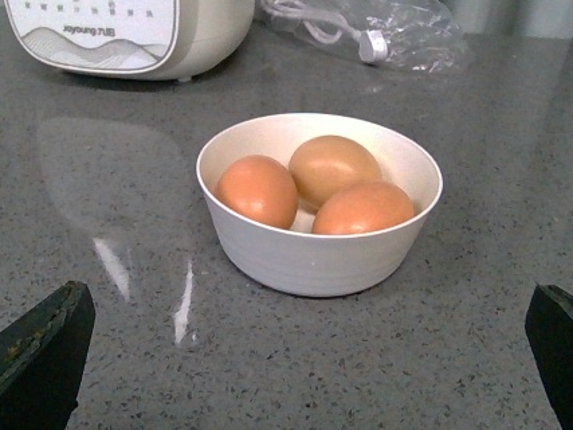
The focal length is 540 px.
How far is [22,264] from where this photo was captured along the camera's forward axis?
265 millimetres

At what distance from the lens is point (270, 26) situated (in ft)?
2.091

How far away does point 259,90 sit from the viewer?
1.544 feet

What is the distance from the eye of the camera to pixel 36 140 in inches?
14.73

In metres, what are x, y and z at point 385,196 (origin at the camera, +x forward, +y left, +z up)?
(0.251, -0.046, 0.009)

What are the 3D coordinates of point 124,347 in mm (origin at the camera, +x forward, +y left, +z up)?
(226, 69, -56)

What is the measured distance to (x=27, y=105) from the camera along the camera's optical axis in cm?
42.4

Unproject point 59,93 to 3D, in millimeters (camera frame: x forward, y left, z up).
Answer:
(448, 198, 106)

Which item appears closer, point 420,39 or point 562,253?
point 562,253

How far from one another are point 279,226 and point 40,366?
184 mm

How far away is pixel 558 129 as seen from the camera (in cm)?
43.1

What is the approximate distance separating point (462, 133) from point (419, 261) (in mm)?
173

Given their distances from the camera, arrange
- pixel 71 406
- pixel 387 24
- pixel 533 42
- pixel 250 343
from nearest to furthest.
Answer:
pixel 71 406 → pixel 250 343 → pixel 387 24 → pixel 533 42

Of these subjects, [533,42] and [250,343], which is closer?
[250,343]

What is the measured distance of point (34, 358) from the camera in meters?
0.077

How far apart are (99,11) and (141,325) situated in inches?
10.96

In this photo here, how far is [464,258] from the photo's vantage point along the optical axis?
0.946 feet

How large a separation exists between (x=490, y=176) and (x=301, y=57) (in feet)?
0.876

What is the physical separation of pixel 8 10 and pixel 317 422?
1.321ft

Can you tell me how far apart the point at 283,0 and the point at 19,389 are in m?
0.621

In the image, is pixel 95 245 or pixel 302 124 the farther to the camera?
pixel 302 124

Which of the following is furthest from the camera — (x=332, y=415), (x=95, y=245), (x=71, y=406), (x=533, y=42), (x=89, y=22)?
(x=533, y=42)

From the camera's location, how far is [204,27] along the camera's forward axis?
42.9 centimetres
